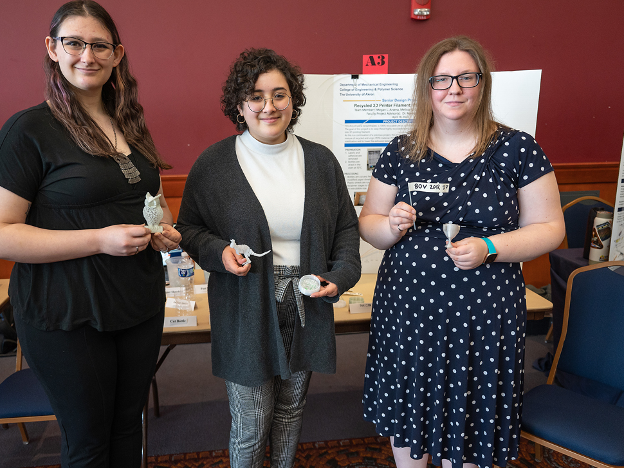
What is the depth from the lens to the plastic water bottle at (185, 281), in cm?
221.2
